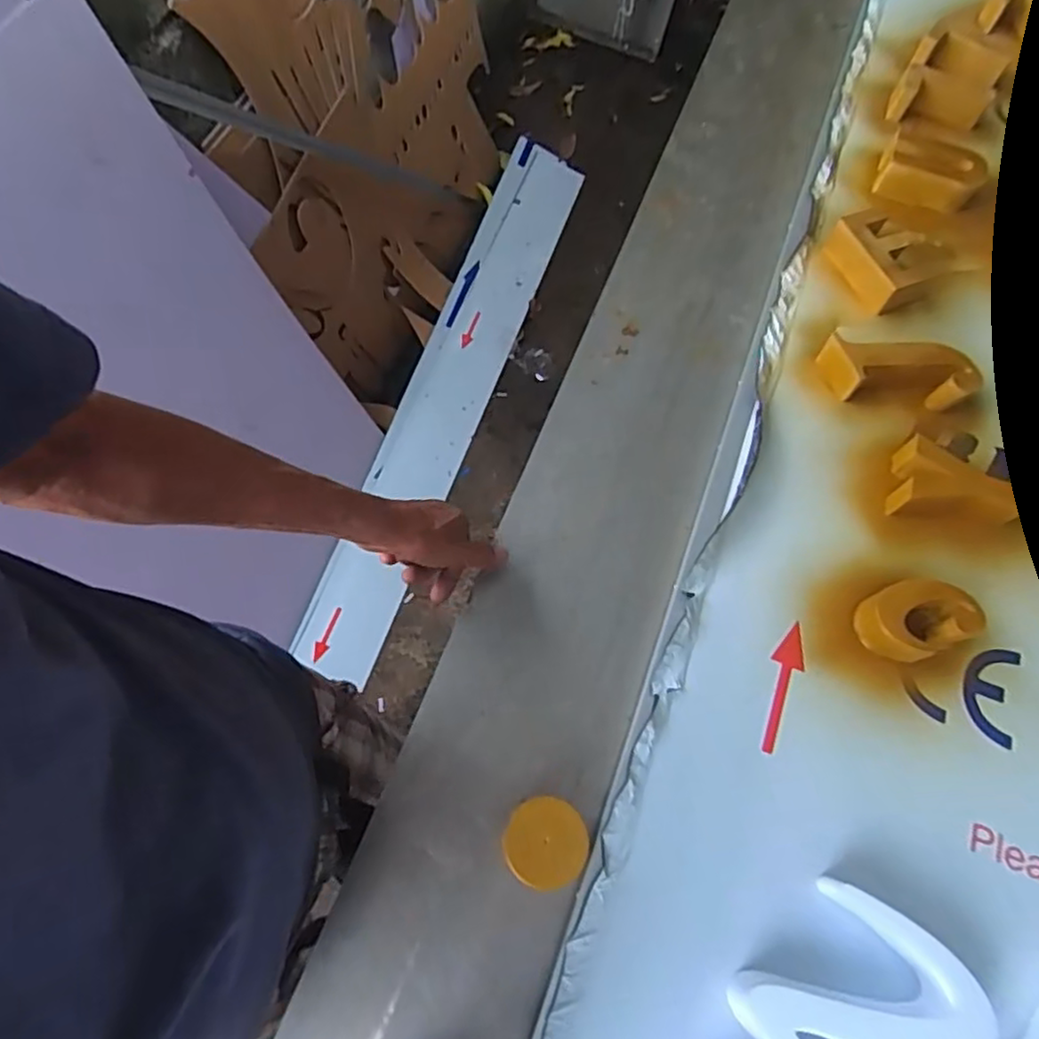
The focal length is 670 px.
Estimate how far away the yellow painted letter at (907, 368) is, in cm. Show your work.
Edges: (813, 363), (982, 381)
Real size ≈ 17.3 cm
Size in the image = √((982 − 813)² + (381 − 363)²) = 170 px
Distance = focal length × real size / size in the image = 670 × 17.3 / 170 = 68.2 cm
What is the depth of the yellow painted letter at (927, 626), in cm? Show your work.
Edges: (862, 645), (970, 596)
Real size ≈ 10.3 cm
Size in the image = √((970 − 862)² + (645 − 596)²) = 119 px
Distance = focal length × real size / size in the image = 670 × 10.3 / 119 = 58.0 cm
